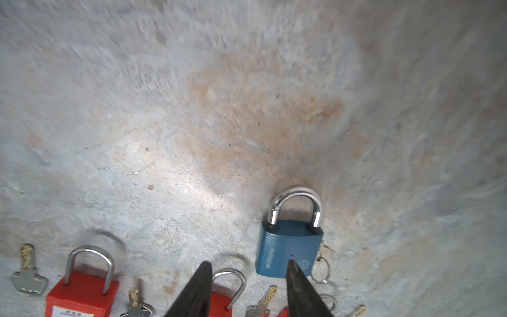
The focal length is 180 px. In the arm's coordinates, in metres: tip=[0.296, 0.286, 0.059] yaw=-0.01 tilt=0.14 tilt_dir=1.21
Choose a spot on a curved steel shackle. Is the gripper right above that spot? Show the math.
Curved steel shackle: at (99, 251)
Going straight down, the gripper lands at: (239, 222)
Error right in the image ≈ -0.098 m
Error up in the image ≈ -0.011 m
Image right, in the arm's axes = (cos(yaw), sin(yaw)) = (cos(-0.01), sin(-0.01)) = (1.000, -0.010)
Image up, in the arm's axes = (-sin(yaw), cos(yaw)) = (0.010, 1.000)
Move = error right × image right + error up × image up = -0.098 × (1.000, -0.010) + (-0.011) × (0.010, 1.000) = (-0.098, -0.010) m
New position = tip + move = (0.296, 0.286) + (-0.098, -0.010) = (0.198, 0.276) m
Distance to move = √((-0.098)² + (-0.010)²) = 0.099 m
Lined up (within 0.02 m)? 0.099 ≥ 0.02, so no
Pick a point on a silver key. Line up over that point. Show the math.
Silver key: at (140, 307)
Going straight down, the gripper lands at: (239, 222)
Error right in the image ≈ -0.089 m
Error up in the image ≈ -0.080 m
Image right, in the arm's axes = (cos(yaw), sin(yaw)) = (cos(-0.01), sin(-0.01)) = (1.000, -0.010)
Image up, in the arm's axes = (-sin(yaw), cos(yaw)) = (0.010, 1.000)
Move = error right × image right + error up × image up = -0.089 × (1.000, -0.010) + (-0.080) × (0.010, 1.000) = (-0.090, -0.079) m
New position = tip + move = (0.296, 0.286) + (-0.090, -0.079) = (0.206, 0.207) m
Distance to move = √((-0.090)² + (-0.079)²) = 0.120 m
Lined up to begin with (within 0.02 m)? 0.120 ≥ 0.02, so no
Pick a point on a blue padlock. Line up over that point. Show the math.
Blue padlock: at (291, 239)
Going straight down, the gripper lands at: (239, 222)
Error right in the image ≈ 0.034 m
Error up in the image ≈ -0.003 m
Image right, in the arm's axes = (cos(yaw), sin(yaw)) = (cos(-0.01), sin(-0.01)) = (1.000, -0.010)
Image up, in the arm's axes = (-sin(yaw), cos(yaw)) = (0.010, 1.000)
Move = error right × image right + error up × image up = 0.034 × (1.000, -0.010) + (-0.003) × (0.010, 1.000) = (0.034, -0.003) m
New position = tip + move = (0.296, 0.286) + (0.034, -0.003) = (0.330, 0.283) m
Distance to move = √(0.034² + (-0.003)²) = 0.034 m
Lined up to begin with (within 0.02 m)? 0.034 ≥ 0.02, so no
